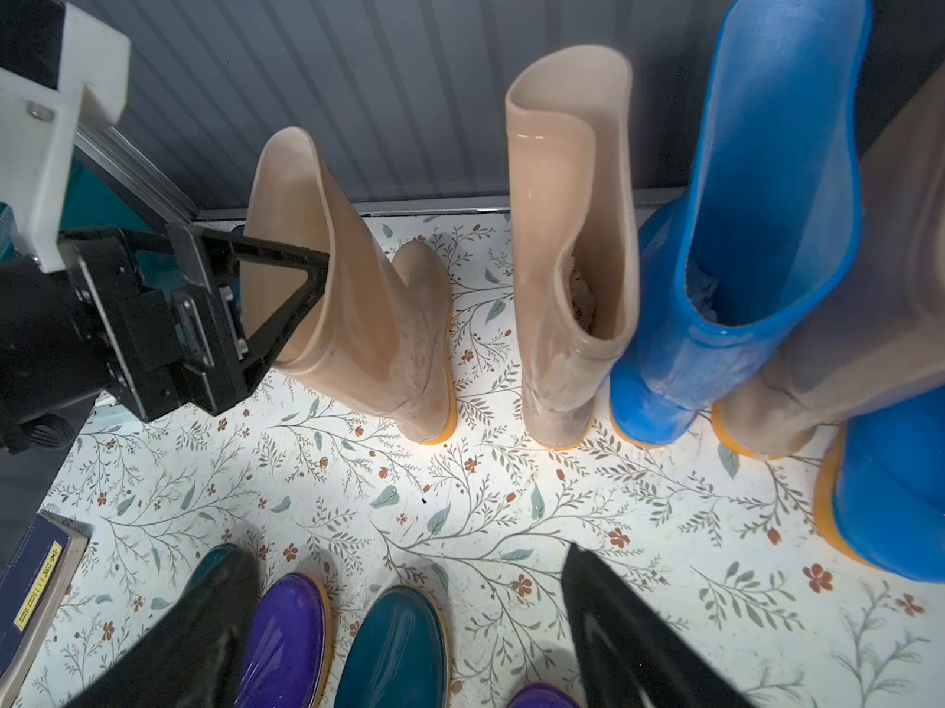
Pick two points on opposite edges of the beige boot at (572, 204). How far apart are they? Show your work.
Real size ≈ 27.4 cm
Endpoints: (567, 49), (581, 440)
Size in pixels = sqrt((581 - 567)^2 + (440 - 49)^2) = 391 px
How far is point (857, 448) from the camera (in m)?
0.258
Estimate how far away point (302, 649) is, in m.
0.350
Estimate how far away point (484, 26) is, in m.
0.378
